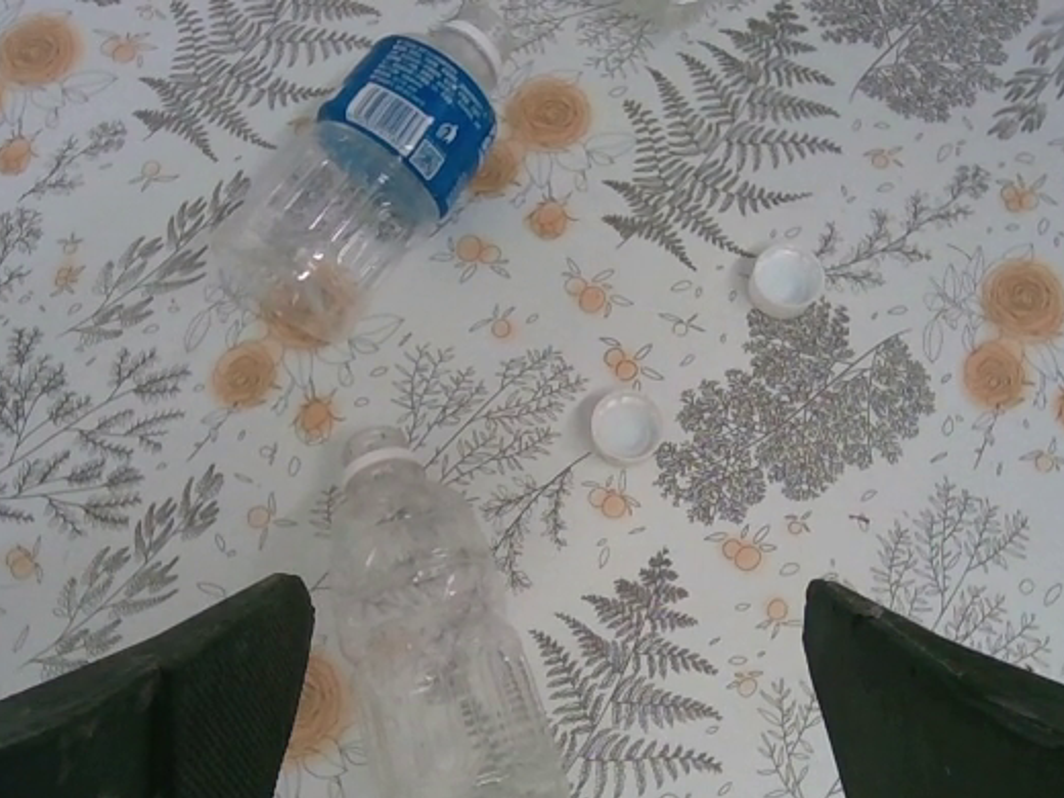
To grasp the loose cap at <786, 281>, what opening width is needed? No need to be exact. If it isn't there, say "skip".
3 cm.
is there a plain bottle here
Yes.
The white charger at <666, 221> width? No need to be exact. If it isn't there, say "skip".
skip
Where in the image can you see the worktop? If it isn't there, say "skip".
<882, 123>
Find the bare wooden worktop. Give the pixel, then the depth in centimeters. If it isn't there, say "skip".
skip
